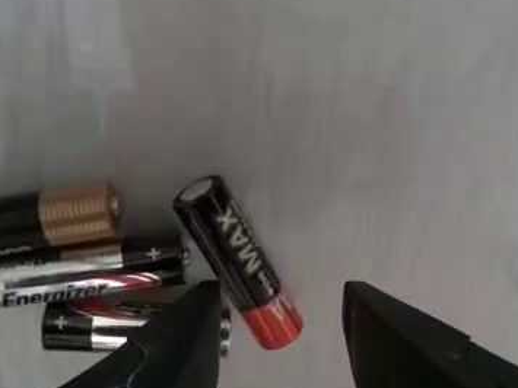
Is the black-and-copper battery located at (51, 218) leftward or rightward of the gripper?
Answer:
Measured against the claw, the black-and-copper battery located at (51, 218) lies left.
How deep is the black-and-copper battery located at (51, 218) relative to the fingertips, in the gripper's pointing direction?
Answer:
Counting only the direction the gripper points, the black-and-copper battery located at (51, 218) is ahead of the jaw tips by 0.4 inches.
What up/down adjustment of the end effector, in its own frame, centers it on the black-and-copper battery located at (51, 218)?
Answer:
The vertical component of the black-and-copper battery located at (51, 218)'s offset from the gripper axis, in the wrist image, is 0.6 inches up.
